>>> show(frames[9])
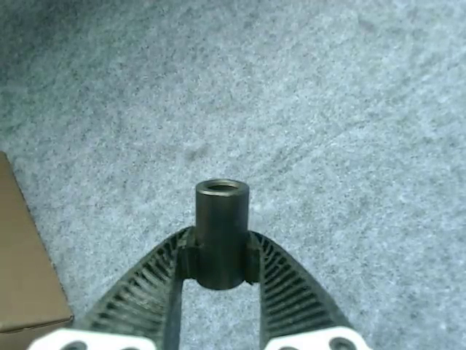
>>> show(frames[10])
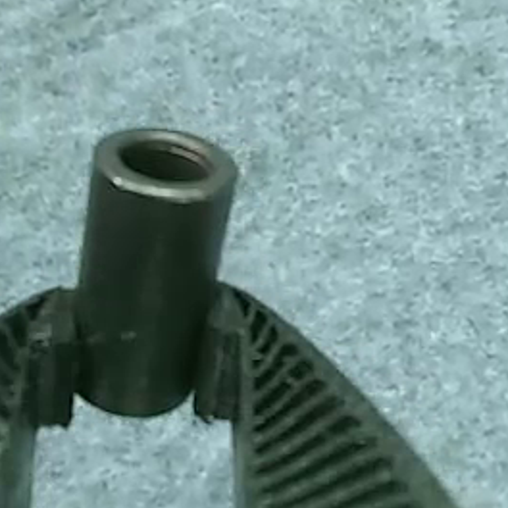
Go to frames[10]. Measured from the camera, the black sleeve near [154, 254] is 4 inches away.
